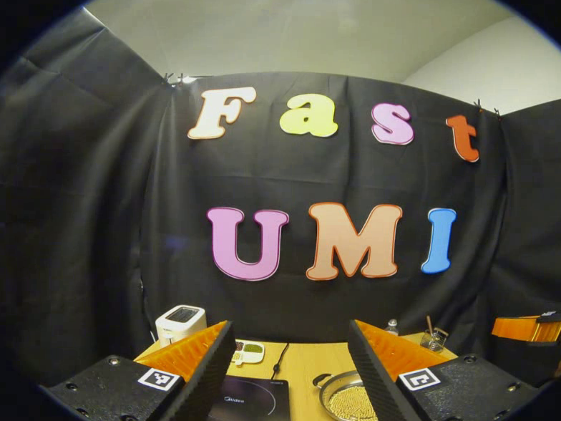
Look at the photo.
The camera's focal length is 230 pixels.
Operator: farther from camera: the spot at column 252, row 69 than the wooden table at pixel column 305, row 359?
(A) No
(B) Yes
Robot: (B)
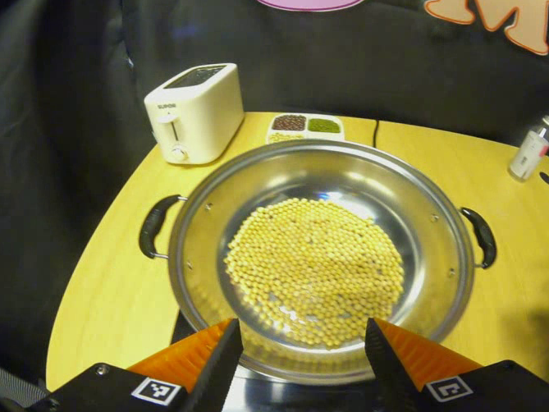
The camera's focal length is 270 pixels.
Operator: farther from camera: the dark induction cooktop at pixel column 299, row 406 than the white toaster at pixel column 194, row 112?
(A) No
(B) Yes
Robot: (A)
